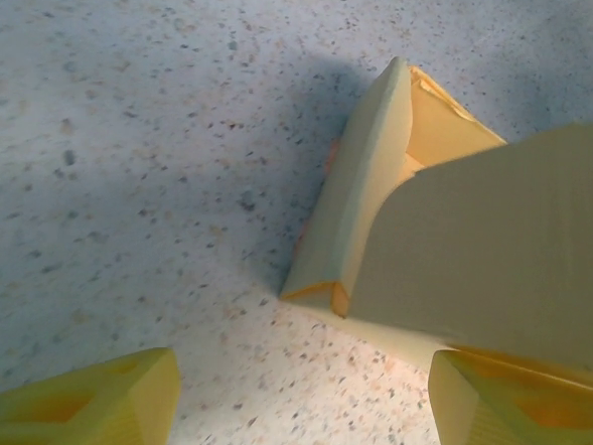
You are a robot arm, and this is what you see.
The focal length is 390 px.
Q: please estimate depth for the box at 459,237
A) 9.1 cm
B) 17.4 cm
C) 4.8 cm
D) 33.1 cm
A: A)
Q: What distance separates the spot at pixel 449,126 from the box at 459,237?
A) 62.5 cm
B) 34.9 cm
C) 10.8 cm
D) 19.4 cm
A: C)
Q: For the spot at pixel 449,126 and the spot at pixel 172,342, which is farther from the camera?
A) the spot at pixel 172,342
B) the spot at pixel 449,126
A: B)
